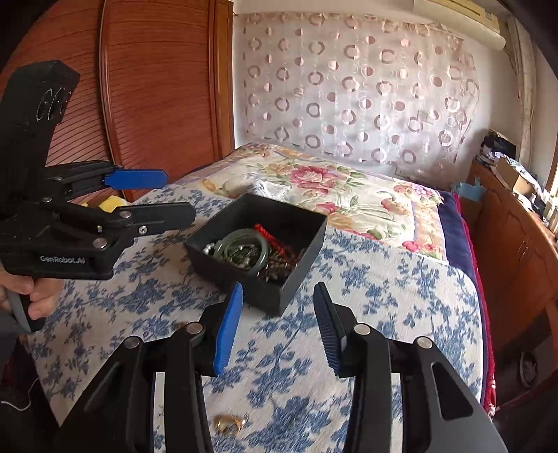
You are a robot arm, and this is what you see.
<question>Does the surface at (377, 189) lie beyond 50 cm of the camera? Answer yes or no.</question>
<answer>yes</answer>
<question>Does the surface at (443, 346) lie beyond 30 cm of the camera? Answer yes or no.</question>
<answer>no</answer>
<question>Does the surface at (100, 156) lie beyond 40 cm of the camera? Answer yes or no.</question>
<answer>yes</answer>
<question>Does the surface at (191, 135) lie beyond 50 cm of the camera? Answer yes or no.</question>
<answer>yes</answer>
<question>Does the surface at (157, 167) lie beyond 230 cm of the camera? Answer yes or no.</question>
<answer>no</answer>
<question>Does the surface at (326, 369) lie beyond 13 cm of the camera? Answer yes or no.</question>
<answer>yes</answer>
